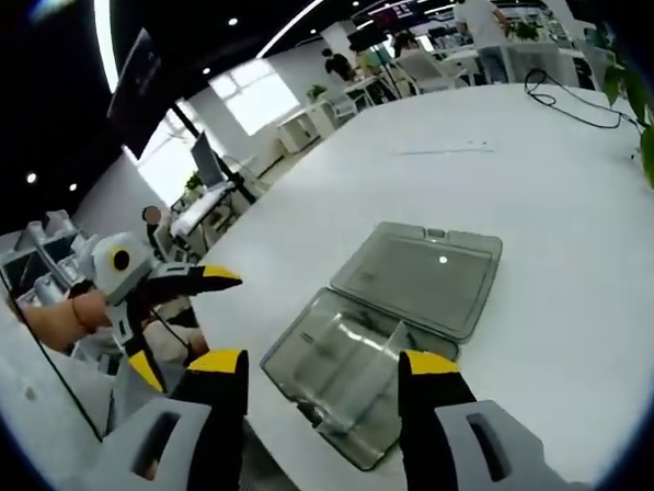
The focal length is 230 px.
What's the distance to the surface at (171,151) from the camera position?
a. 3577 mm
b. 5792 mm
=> a.
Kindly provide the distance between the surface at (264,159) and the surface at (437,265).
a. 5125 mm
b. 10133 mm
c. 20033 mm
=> a.
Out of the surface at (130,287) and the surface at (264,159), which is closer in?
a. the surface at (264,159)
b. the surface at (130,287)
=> b.
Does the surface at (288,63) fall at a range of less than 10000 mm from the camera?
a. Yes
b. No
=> a.
